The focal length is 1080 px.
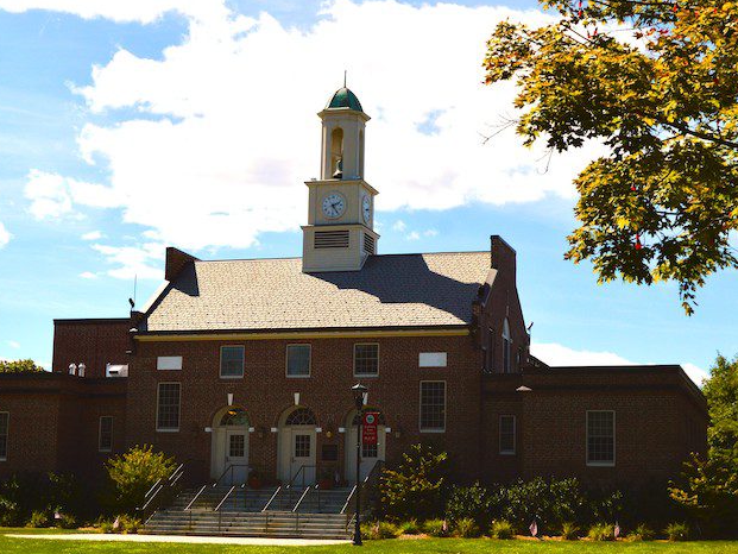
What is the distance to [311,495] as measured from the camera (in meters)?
41.4

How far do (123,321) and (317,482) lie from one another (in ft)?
60.8

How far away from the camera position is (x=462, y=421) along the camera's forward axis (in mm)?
42404

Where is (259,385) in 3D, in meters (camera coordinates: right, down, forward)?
(-4.60, 4.58, 45.55)

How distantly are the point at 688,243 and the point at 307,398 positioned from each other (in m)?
27.6

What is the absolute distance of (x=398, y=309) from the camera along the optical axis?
1765 inches

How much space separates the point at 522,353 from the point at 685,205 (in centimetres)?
3413

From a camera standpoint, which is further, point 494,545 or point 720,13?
point 494,545

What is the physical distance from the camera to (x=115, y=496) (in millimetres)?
41494

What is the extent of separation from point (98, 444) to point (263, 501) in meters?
10.1

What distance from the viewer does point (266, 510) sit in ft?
131

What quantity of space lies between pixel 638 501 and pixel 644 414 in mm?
3599

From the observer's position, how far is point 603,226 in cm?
1941

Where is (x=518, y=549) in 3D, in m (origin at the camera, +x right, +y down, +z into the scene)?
(4.28, 7.79, 30.69)

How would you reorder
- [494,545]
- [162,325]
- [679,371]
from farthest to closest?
[162,325] → [679,371] → [494,545]

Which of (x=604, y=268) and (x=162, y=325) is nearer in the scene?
(x=604, y=268)

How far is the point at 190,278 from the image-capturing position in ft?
167

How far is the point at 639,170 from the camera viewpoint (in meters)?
17.8

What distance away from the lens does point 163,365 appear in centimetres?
4692

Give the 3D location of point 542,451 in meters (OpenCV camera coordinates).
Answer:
(6.38, 6.40, 39.45)

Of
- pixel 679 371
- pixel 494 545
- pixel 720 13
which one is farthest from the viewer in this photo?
pixel 679 371

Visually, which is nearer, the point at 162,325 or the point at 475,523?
the point at 475,523

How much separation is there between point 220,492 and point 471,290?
43.1ft
